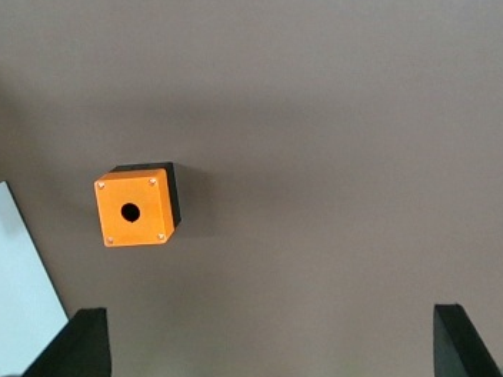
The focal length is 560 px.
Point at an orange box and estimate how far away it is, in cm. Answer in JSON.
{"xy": [137, 194], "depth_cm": 60.5}
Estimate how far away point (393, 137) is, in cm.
64.4
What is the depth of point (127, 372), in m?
0.720
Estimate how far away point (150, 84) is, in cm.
64.6
